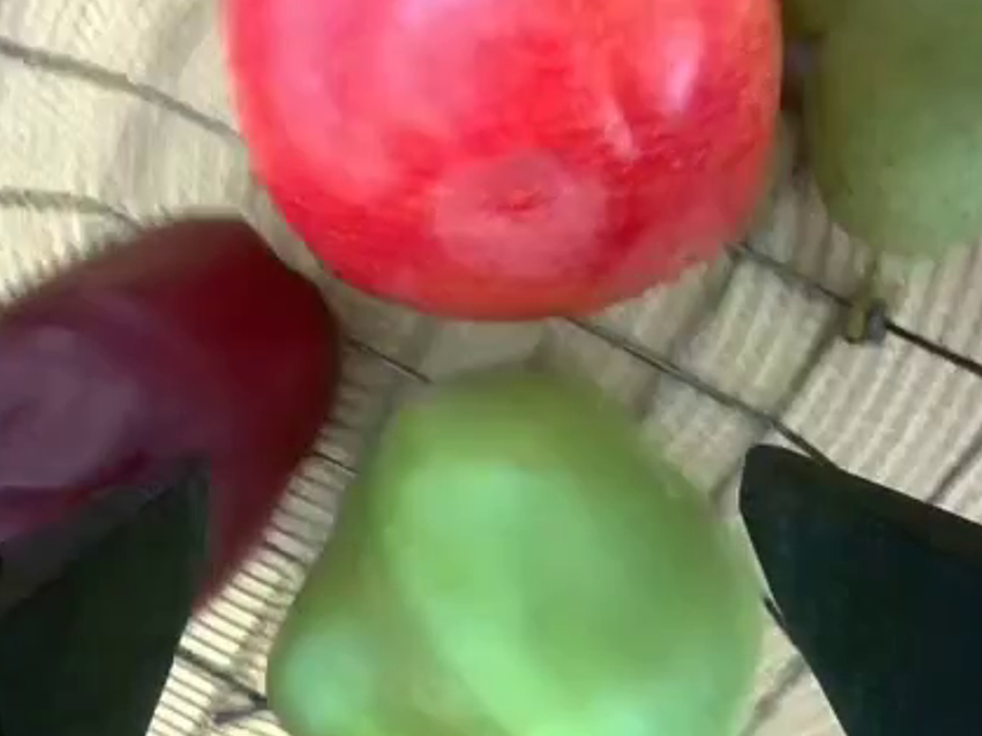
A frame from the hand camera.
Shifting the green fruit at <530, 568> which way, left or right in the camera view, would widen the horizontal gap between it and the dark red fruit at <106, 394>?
right
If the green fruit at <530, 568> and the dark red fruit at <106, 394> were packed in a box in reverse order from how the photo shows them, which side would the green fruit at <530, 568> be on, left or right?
left
